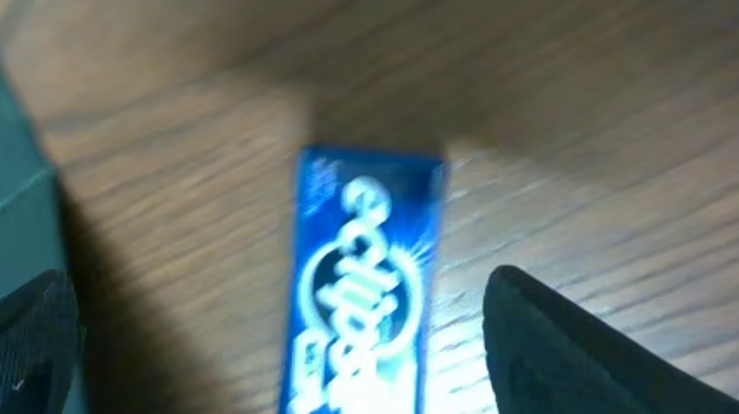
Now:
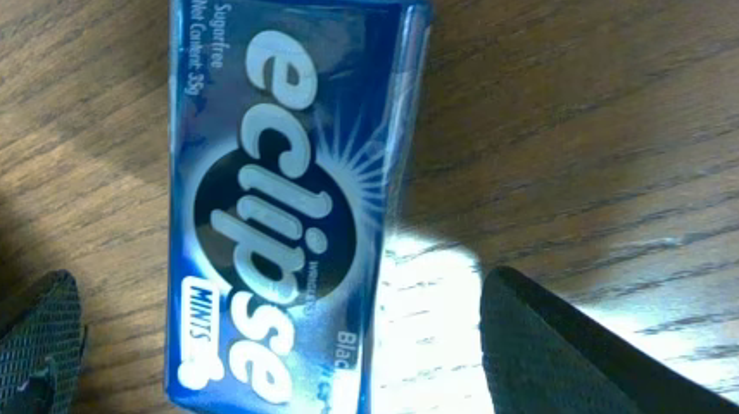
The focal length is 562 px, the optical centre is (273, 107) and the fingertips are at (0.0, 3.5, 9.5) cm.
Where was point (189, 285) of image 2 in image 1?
[300, 340]
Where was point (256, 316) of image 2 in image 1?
[348, 358]
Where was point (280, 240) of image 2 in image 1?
[365, 304]
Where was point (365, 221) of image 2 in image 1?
[420, 289]
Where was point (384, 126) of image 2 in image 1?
[428, 232]
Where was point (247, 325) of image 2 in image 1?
[342, 365]
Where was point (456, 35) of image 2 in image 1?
[465, 179]
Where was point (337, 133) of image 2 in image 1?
[401, 237]
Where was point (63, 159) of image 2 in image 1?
[197, 260]
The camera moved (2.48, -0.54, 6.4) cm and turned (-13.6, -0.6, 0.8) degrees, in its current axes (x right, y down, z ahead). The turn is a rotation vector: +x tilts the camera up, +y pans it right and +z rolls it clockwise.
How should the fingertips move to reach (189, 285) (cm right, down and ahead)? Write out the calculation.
Same point in image 1: (300, 340)
Lens distortion: small
Without the rotation = (300, 340) rotated by (13.6, 0.6, -0.8) degrees = (306, 195)
Shift in x = 306 - 189 = 117 px
Pixels from centre = 306 - 273 = 33 px
Depth = (focal length × move right - pixels from centre × move ahead) / shift = (562 × 2.48 - 33 × 6.4) / 117 = (1393.76 - 211.2) / 117 = 1182.56 / 117 = 10.1 cm
Right of the camera = (x - centre x) × depth / focal length = (189 - 273) × 10.1 / 562 = -1.5 cm
Down from the camera = (y - centre y) × depth / focal length = (285 - 107) × 10.1 / 562 = 3.2 cm
From the fingertips = (right, down, depth) - fingertips = (-1.5, 3.2, 10.1) - (0.0, 3.5, 9.5) = (-1.5, -0.3, 0.6) cm
Between the fingers? maybe
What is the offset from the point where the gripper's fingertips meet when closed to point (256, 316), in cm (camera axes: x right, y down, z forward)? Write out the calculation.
Same point in image 1: (348, 358)
Lens distortion: small
Without the rotation = (348, 358) rotated by (13.6, 0.6, -0.8) degrees = (351, 210)
Shift in y = 210 - 316 = -106 px
Pixels from centre = 210 - 107 = 103 px
Depth = (focal length × move down - pixels from centre × move ahead) / shift = (562 × (-0.54) - 103 × 6.4) / (-106) = (-303.48 - 659.2) / (-106) = -962.68 / (-106) = 9.1 cm
Right of the camera = (x - centre x) × depth / focal length = (256 - 273) × 9.1 / 562 = -0.3 cm
Down from the camera = (y - centre y) × depth / focal length = (316 - 107) × 9.1 / 562 = 3.4 cm
From the fingertips = (right, down, depth) - fingertips = (-0.3, 3.4, 9.1) - (0.0, 3.5, 9.5) = (-0.3, -0.1, -0.4) cm
Between the fingers? yes
